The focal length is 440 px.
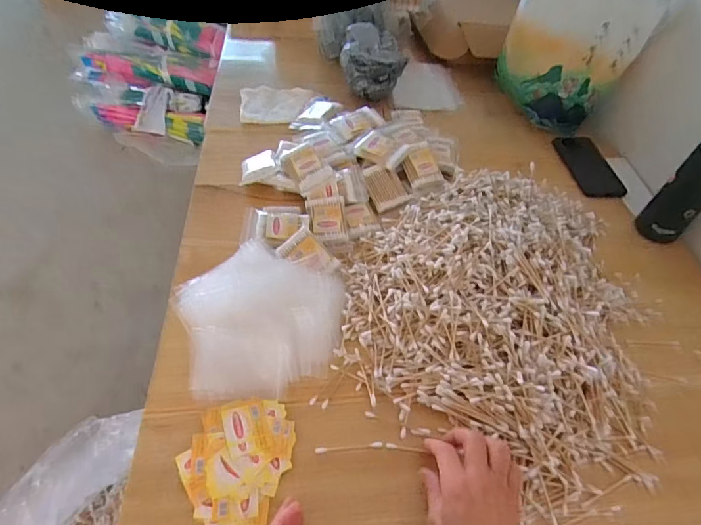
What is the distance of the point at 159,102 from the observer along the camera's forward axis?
1.58 meters

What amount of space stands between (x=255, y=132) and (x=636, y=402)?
68.8 centimetres

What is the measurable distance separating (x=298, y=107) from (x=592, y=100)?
1.778 feet

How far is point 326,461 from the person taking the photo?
0.45 m

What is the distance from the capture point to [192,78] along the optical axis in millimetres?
1573

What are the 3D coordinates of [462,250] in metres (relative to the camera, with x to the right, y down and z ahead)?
(0.141, -0.015, 0.558)

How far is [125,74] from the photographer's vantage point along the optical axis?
1610mm

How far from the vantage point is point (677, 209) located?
0.63 metres

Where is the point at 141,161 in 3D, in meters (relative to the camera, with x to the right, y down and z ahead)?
(-0.739, -0.359, 1.563)

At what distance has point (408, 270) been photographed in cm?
55.3

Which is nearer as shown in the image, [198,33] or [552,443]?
[552,443]

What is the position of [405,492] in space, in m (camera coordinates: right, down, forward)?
(0.054, 0.228, 0.437)

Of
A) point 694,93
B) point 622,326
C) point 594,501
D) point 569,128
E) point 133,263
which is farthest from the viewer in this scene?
point 133,263

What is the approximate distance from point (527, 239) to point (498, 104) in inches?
18.67

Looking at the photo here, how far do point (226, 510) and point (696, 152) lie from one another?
72.2 cm

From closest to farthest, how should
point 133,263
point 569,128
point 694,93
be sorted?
point 694,93 → point 569,128 → point 133,263

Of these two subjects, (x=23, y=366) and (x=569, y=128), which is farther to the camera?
(x=23, y=366)

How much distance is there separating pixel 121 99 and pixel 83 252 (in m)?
0.64

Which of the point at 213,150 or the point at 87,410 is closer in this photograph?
the point at 213,150

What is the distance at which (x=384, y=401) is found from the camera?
1.599 feet

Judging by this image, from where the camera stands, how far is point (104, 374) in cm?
107.6

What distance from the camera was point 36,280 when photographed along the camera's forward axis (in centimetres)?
125.0

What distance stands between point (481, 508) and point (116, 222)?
1376 mm
